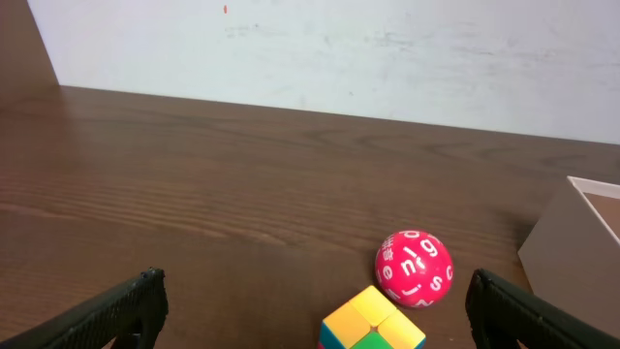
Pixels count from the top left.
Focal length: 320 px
**If you guide a person facing the camera toward the red number ball at (415, 269) by clock directions, with 12 straight ahead, is it closer to 3 o'clock or 9 o'clock?**
9 o'clock

**Compared with the red number ball at (415, 269), does the colour cube at (373, 325) have more room between it and the photo's bottom edge?**
no

